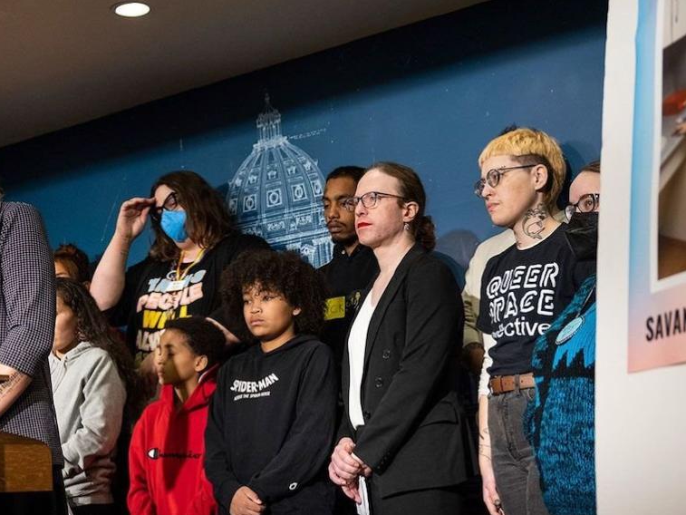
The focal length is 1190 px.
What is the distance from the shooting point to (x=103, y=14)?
16.4 feet

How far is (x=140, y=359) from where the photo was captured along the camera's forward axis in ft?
16.8

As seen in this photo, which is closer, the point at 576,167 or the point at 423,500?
the point at 423,500

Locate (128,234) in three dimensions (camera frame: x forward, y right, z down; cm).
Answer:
(561, -102, -11)

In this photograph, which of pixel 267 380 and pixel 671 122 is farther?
pixel 267 380

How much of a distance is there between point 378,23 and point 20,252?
2.82 metres

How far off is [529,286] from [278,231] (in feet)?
7.53

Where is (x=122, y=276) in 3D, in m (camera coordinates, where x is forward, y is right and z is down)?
(5.58, -1.04, 0.09)

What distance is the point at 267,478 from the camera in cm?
387

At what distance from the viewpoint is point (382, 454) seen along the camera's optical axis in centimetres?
357

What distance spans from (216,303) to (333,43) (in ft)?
4.51

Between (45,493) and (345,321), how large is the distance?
7.65ft

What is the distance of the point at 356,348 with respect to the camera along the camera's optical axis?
394 centimetres

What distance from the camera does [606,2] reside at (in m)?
4.62

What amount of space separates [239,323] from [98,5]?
1459 millimetres

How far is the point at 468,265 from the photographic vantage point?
485 cm

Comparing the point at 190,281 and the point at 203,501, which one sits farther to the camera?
the point at 190,281

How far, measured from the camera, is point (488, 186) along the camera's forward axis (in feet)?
12.4

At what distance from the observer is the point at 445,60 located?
16.7ft

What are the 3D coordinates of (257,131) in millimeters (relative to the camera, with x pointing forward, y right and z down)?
(5767, -414, -610)

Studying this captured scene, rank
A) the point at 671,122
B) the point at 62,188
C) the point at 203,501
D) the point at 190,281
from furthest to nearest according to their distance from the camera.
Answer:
the point at 62,188
the point at 190,281
the point at 203,501
the point at 671,122

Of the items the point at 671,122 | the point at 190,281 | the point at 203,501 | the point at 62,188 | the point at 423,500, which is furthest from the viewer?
the point at 62,188

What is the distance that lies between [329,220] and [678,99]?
3.32 meters
